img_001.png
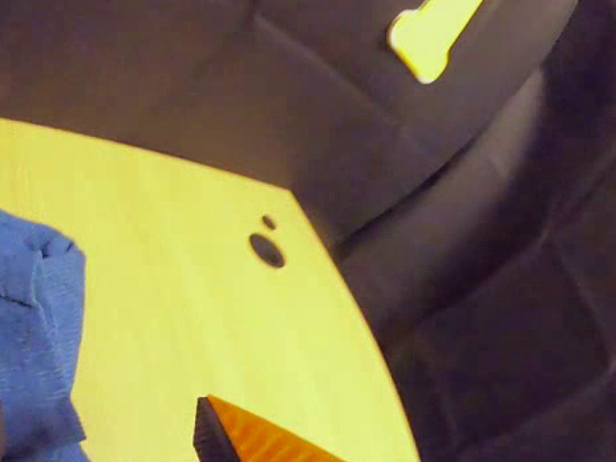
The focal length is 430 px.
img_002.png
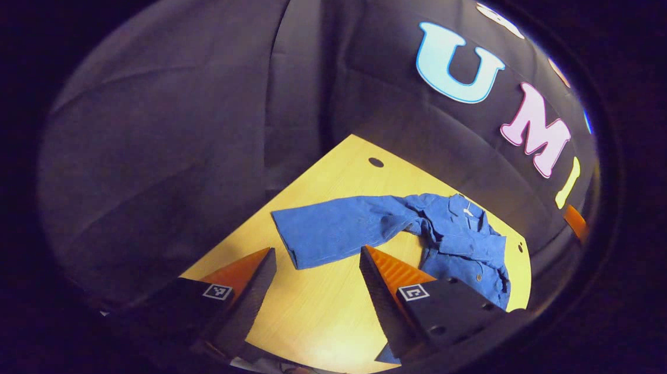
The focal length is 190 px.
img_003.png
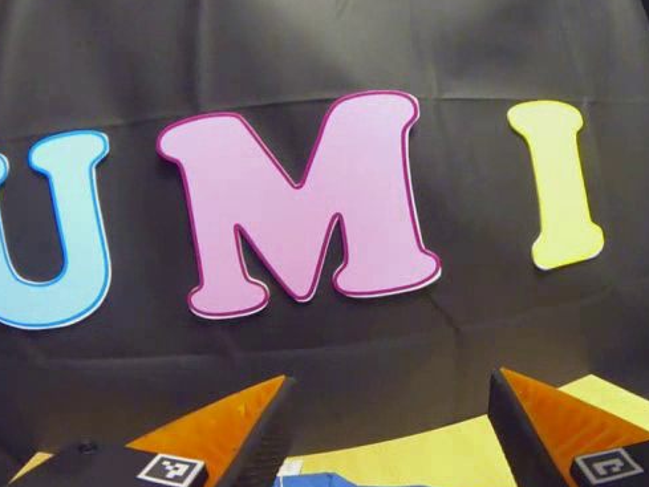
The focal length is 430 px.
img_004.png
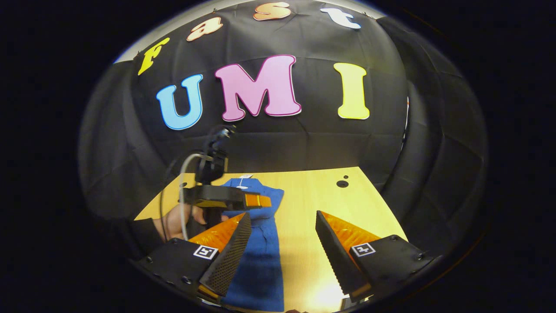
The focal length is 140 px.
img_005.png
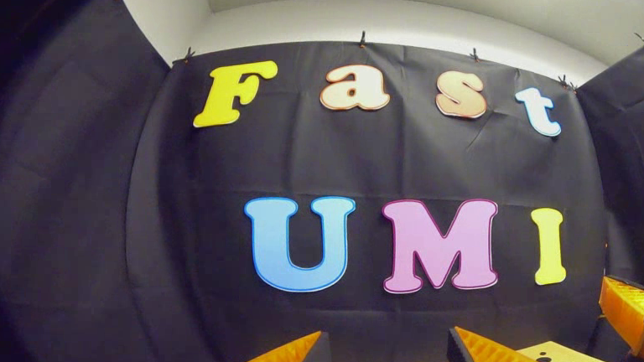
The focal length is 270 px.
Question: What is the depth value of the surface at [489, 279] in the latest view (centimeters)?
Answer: 69.2

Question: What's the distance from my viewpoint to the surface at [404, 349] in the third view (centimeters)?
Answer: 65.8

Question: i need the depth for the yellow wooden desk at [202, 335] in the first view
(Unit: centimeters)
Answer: 35.7

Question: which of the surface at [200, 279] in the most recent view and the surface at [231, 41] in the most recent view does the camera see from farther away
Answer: surface at [231, 41] in the most recent view

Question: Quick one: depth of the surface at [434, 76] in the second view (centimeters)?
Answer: 44.8

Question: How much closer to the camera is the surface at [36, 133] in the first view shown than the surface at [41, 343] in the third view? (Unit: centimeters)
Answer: 23.4

